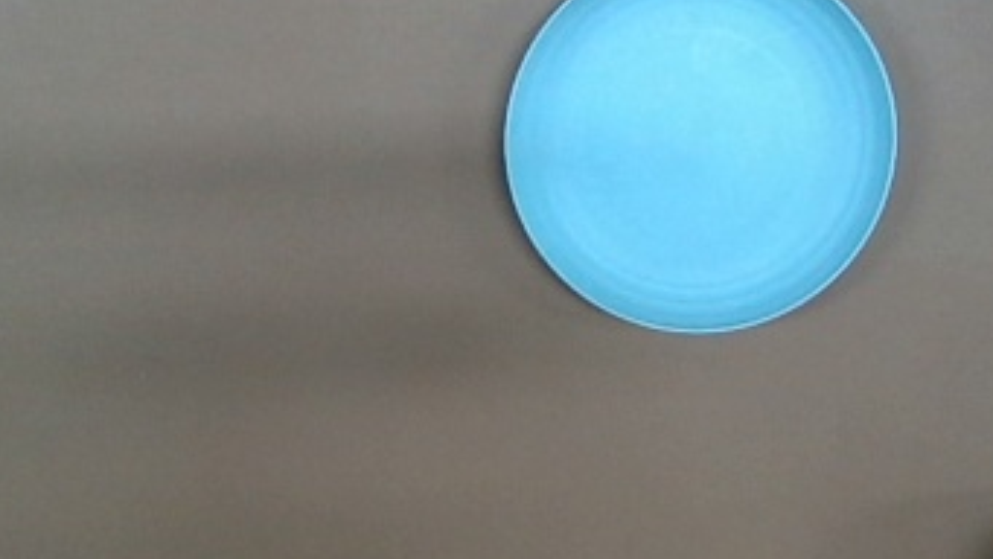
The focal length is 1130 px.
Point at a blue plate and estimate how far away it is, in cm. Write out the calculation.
Location: (700, 138)
Edges: (505, 139), (898, 139)
Apparent span = 898 - 505 = 393 px
True span ≈ 20.2 cm
Distance from the camera = focal length * true span / apparent span = 1130 * 20.2 / 393 = 58.1 cm
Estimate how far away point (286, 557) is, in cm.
64.0
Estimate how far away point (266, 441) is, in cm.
62.8
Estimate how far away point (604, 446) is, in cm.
62.4
